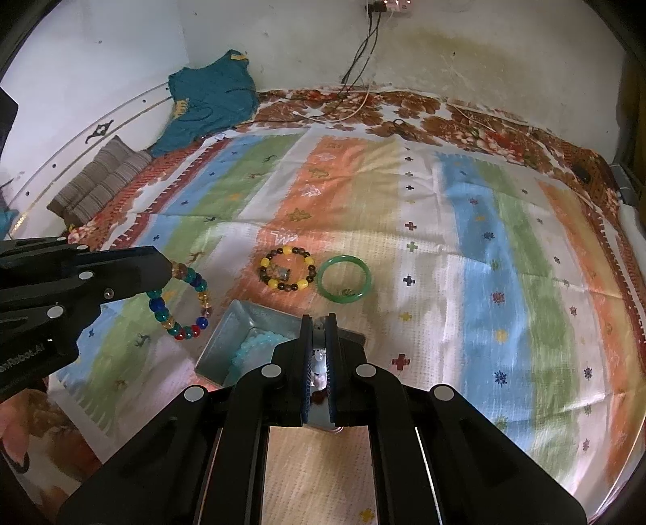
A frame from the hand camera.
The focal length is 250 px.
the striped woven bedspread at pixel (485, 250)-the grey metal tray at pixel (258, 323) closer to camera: the grey metal tray
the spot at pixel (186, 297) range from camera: 0.314 meters
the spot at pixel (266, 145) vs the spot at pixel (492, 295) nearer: the spot at pixel (492, 295)
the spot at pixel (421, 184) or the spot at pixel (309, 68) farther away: the spot at pixel (309, 68)
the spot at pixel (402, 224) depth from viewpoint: 0.386 meters
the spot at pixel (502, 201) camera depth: 0.423 meters
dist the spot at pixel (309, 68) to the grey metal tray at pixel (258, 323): 1.021 meters
